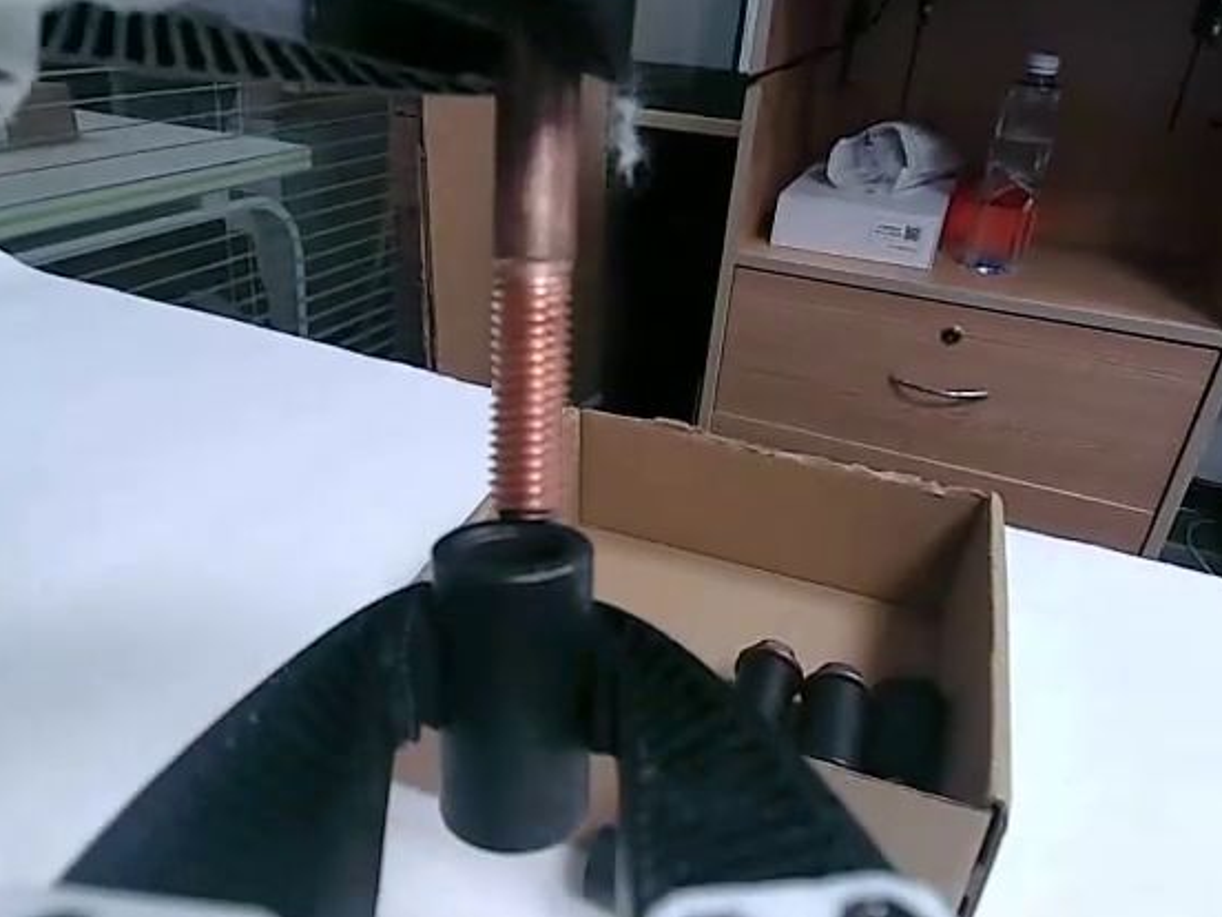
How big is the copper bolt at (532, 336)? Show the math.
Real span ≈ 5.8 cm
Edges: (529, 517), (539, 54)
Span in the image = √((539 - 529)² + (517 - 54)²) = 463 px
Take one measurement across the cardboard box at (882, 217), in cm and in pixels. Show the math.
Real span ≈ 17.8 cm
Edges: (777, 205), (942, 225)
Span in the image = √((942 - 777)² + (225 - 205)²) = 166 px
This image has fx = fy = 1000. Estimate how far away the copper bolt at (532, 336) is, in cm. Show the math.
Distance from the camera = focal length × real span / span in the image = 1000 × 5.8 / 463 = 12.5 cm
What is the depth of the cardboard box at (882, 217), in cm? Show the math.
Distance from the camera = focal length × real span / span in the image = 1000 × 17.8 / 166 = 107.2 cm
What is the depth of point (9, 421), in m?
0.46
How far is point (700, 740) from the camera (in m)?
0.10
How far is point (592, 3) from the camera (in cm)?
12.5
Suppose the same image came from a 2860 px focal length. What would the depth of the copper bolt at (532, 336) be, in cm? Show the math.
Distance from the camera = focal length × real span / span in the image = 2860 × 5.8 / 463 = 35.8 cm
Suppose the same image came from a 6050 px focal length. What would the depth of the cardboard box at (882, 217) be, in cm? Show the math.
Distance from the camera = focal length × real span / span in the image = 6050 × 17.8 / 166 = 648.7 cm
